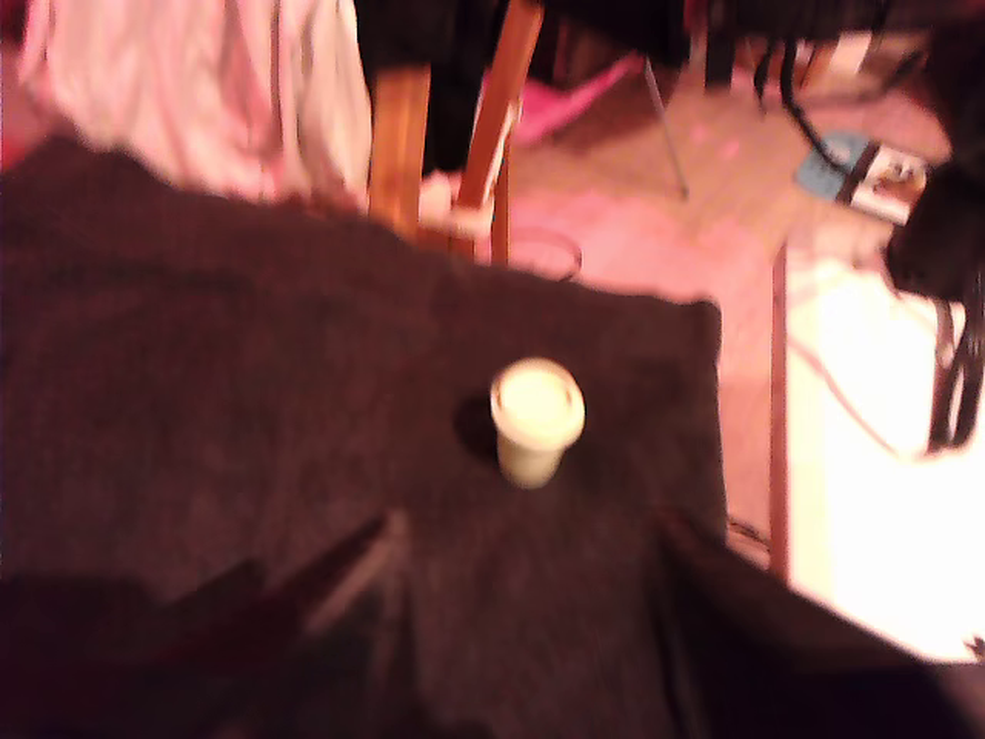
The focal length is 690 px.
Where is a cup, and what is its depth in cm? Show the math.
Pixel: (534, 396)
Opposite edges: (497, 428), (584, 415)
Size in the image = sqrt((584 - 497)^2 + (428 - 415)^2) = 88 px
Physical size: about 3.3 cm
Distance from the camera = focal length * physical size / size in the image = 690 * 3.3 / 88 = 25.9 cm
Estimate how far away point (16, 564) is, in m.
0.243
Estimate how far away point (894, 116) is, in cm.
220.7
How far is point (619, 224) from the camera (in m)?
1.682
